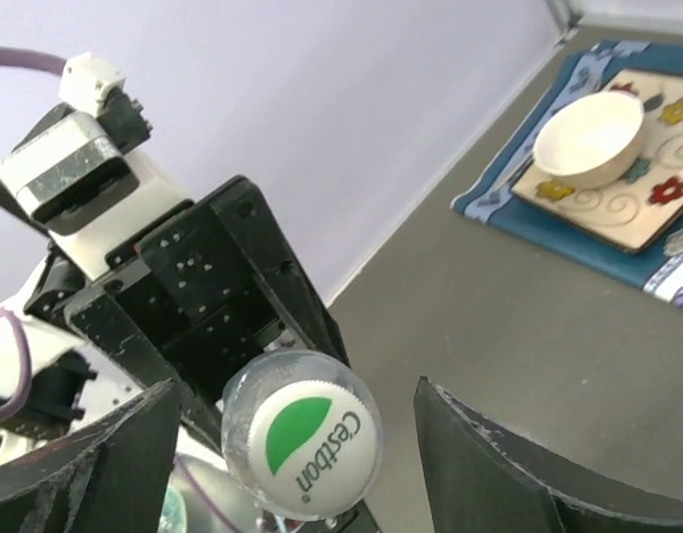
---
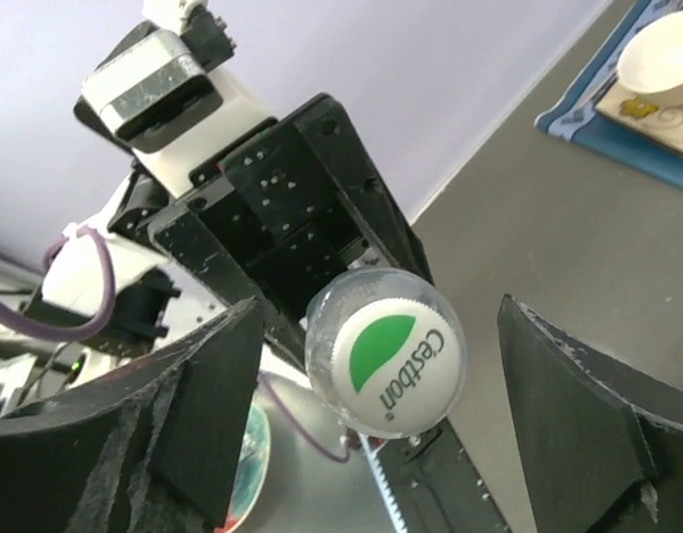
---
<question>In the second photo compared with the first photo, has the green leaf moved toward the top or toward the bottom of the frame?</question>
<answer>toward the top</answer>
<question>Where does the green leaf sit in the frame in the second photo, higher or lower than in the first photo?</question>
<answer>higher</answer>
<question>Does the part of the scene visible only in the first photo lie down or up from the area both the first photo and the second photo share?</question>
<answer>up</answer>
